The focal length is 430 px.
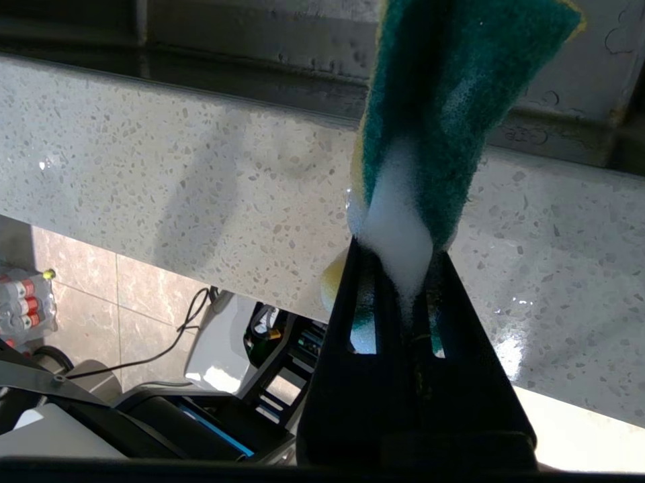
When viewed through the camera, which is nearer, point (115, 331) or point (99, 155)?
point (99, 155)

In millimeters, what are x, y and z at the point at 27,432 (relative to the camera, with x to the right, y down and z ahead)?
(-237, 154, 360)

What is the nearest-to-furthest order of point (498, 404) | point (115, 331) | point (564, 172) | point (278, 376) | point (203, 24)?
1. point (498, 404)
2. point (564, 172)
3. point (203, 24)
4. point (278, 376)
5. point (115, 331)

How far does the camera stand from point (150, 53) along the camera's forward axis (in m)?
0.421

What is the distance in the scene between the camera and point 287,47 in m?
0.392

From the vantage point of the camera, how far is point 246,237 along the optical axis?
23.2cm

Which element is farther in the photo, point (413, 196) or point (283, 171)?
point (283, 171)

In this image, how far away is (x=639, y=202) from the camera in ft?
0.514

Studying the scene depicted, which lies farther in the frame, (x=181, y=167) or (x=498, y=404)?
(x=181, y=167)

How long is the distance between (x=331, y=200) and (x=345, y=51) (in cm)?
21.7

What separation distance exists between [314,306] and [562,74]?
277mm

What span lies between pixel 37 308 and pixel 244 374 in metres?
1.018

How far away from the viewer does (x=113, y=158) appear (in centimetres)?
25.1

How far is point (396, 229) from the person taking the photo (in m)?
0.104

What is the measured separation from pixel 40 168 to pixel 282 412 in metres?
0.723

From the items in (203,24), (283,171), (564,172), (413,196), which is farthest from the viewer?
(203,24)

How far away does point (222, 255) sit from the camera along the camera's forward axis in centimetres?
24.2

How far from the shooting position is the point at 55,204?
11.04 inches

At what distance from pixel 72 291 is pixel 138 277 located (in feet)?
1.120

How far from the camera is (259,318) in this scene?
1.060 metres

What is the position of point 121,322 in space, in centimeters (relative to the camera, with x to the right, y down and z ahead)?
(-72.1, 29.1, 159.4)

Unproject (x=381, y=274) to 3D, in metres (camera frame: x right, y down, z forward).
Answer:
(0.014, 0.008, 0.106)

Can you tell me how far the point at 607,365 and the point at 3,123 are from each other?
0.357 metres
